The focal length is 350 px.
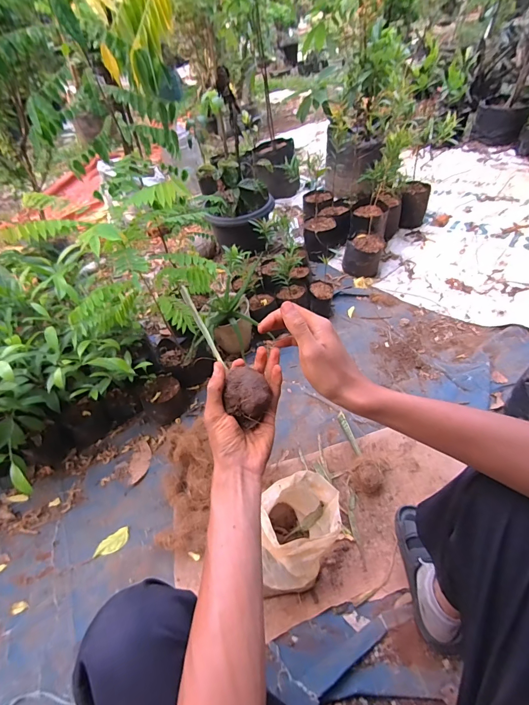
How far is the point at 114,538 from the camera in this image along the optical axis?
0.916m

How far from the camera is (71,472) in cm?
107.7

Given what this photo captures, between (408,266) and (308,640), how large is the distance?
1448 millimetres

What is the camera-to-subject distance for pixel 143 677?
30.9 centimetres

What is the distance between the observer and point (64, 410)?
108.3cm

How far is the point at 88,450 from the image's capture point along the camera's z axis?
1123 millimetres

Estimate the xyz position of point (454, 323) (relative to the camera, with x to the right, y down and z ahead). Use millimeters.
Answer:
(725, -110, 1326)

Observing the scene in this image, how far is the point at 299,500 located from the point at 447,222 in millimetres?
1638

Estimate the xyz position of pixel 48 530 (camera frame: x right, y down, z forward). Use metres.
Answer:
(-0.596, 0.493, 0.960)

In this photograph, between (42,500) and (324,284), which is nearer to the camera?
(42,500)

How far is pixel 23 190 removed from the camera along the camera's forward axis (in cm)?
174.0

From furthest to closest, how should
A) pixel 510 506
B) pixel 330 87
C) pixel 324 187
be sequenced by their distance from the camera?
pixel 324 187, pixel 330 87, pixel 510 506

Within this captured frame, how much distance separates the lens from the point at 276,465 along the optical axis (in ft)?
3.322

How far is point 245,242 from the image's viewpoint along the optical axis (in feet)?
5.114

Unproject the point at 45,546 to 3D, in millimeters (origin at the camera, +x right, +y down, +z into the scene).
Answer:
(-587, 518, 931)

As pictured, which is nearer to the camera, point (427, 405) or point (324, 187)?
point (427, 405)

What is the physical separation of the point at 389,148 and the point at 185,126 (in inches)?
50.64

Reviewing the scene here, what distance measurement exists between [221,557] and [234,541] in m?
0.019

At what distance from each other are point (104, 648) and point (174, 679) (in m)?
0.070

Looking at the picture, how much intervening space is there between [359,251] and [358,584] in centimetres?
117.4

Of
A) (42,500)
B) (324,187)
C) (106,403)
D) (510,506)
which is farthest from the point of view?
(324,187)

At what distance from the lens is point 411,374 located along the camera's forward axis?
46.20 inches

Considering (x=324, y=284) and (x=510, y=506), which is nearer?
(x=510, y=506)
